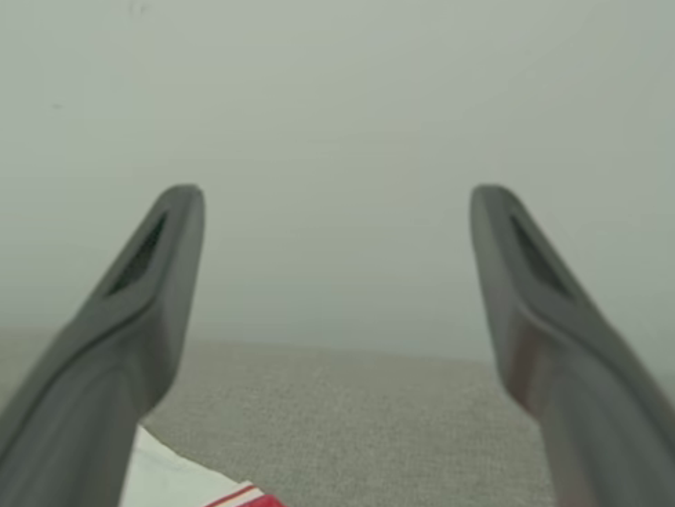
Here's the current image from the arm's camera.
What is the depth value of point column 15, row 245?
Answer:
0.739 m.
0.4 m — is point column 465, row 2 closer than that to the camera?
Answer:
No.
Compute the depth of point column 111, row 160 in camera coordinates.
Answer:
0.674 m.
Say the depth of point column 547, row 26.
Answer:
0.541 m.
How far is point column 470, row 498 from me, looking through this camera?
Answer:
0.352 m.
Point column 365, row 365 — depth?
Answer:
0.492 m.
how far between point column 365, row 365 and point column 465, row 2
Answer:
0.307 m.
